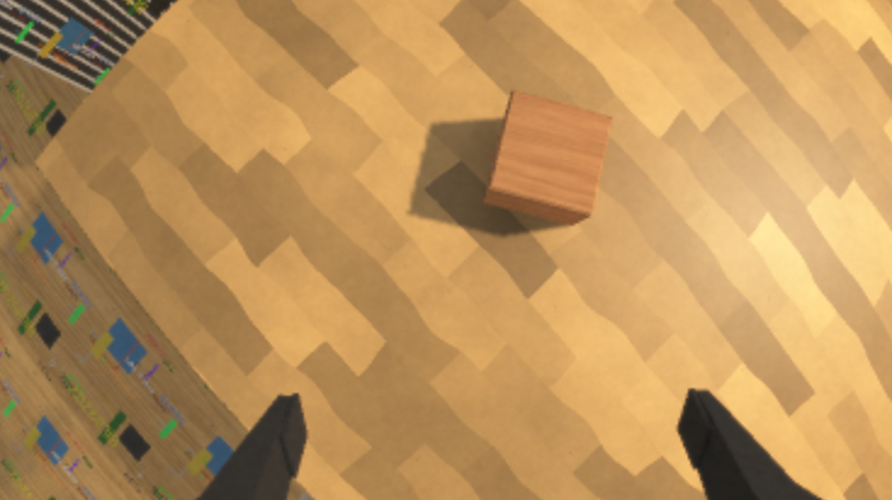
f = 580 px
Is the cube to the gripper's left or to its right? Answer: Right.
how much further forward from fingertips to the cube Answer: About 19.0 centimeters.
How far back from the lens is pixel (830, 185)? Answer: About 34.2 centimeters.
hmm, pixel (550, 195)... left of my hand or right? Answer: Right.
